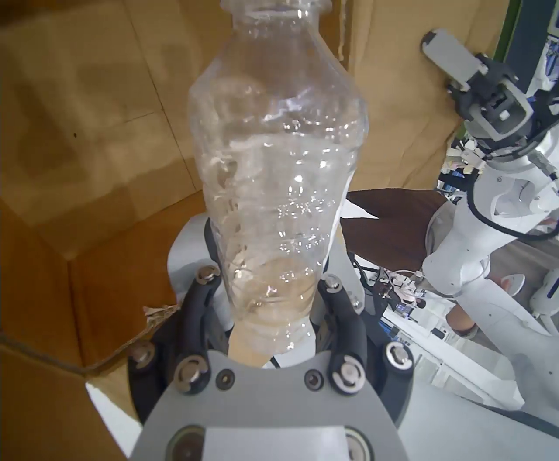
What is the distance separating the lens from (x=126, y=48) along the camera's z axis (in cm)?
18.5

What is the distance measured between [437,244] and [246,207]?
2.857 feet

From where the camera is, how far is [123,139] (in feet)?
0.715

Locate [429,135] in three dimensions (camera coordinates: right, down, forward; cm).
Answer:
(17.0, -10.5, 21.5)

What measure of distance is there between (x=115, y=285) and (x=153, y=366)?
198 mm

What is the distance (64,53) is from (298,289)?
0.886ft

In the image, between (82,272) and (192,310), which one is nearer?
(192,310)

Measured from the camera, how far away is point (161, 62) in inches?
8.23

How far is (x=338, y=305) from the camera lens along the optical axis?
0.259ft

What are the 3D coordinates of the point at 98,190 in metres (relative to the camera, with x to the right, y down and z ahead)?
(-0.192, -0.047, 0.223)

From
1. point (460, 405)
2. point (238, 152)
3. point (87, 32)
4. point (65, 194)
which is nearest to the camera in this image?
point (238, 152)

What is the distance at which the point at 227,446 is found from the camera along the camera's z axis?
0.043 meters

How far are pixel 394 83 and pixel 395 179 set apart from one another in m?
0.107

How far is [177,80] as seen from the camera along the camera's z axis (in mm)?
227

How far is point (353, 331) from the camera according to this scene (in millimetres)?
69

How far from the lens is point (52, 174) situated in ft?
0.621

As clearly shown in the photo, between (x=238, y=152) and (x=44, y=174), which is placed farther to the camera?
(x=44, y=174)
